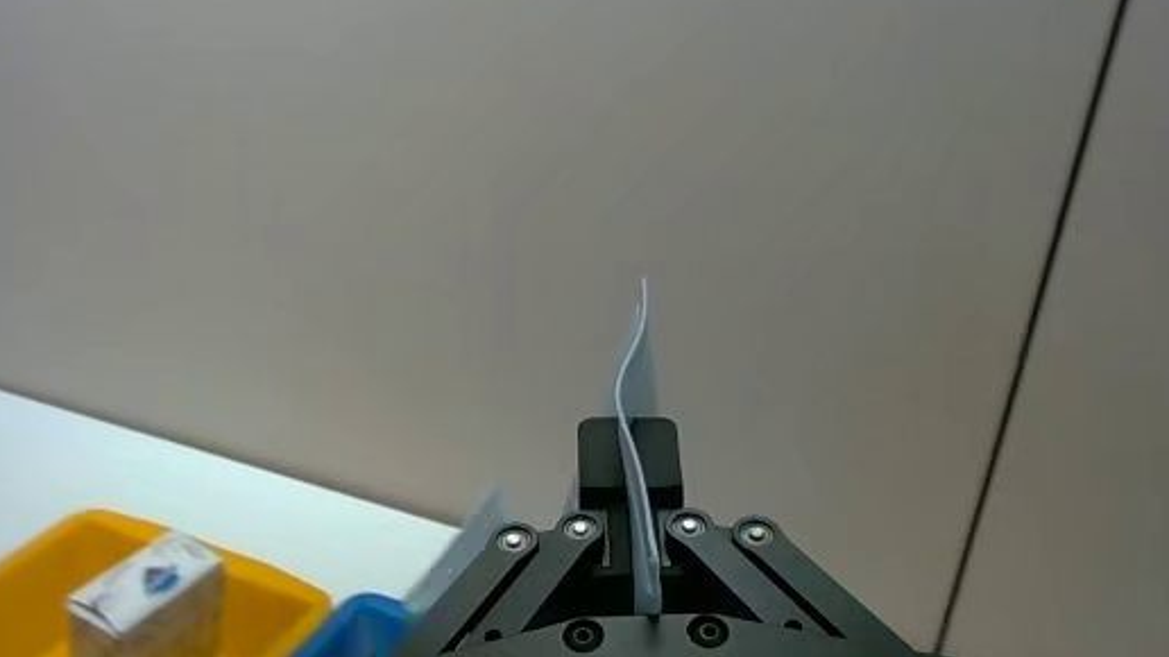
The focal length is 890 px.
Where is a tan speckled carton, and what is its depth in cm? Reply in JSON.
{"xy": [143, 640], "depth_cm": 38.6}
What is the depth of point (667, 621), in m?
0.121
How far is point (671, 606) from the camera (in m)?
0.150
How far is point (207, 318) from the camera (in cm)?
61.9
